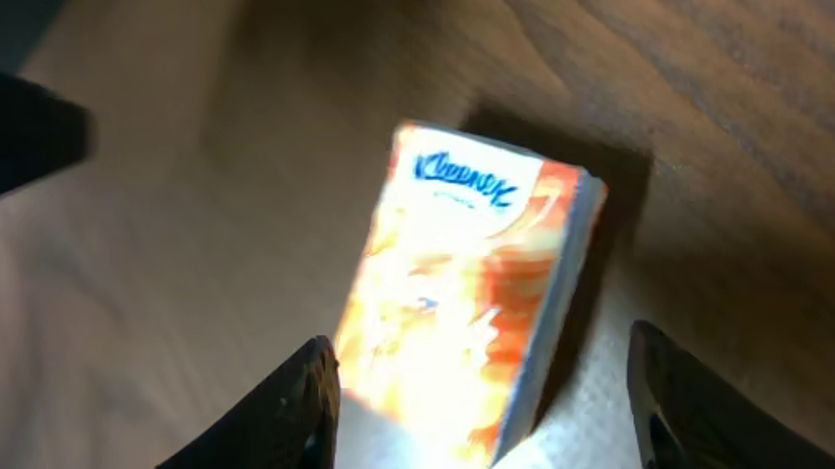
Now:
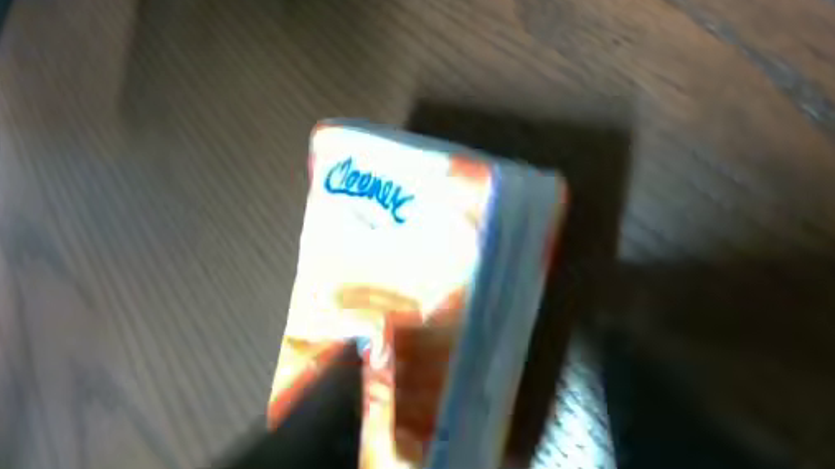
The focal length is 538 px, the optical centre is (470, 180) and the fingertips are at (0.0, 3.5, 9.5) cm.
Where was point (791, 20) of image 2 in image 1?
[785, 130]
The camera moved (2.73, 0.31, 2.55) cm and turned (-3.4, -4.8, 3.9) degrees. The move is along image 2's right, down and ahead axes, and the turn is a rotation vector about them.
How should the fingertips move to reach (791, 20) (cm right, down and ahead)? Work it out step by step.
In image 1: (785, 130)
Lens distortion: small
Corrected for the turn = (785, 130) rotated by (3.4, 4.8, -3.9) degrees = (846, 70)
Shift in x = 846 − 791 = 55 px
Pixels from centre = 846 − 470 = 376 px
Depth = (focal length × move right − pixels from centre × move ahead) / shift = (538 × 2.73 − 376 × 2.55) / 55 = (1468.74 − 958.8) / 55 = 509.94 / 55 = 9.3 cm
Right of the camera = (x − centre x) × depth / focal length = (791 − 470) × 9.3 / 538 = 5.5 cm
Down from the camera = (y − centre y) × depth / focal length = (20 − 180) × 9.3 / 538 = -2.8 cm
Offset = (right, down, depth) − fingertips = (5.5, -2.8, 9.3) − (0.0, 3.5, 9.5) = (5.5, -6.3, -0.2) cm
Between the fingers? no
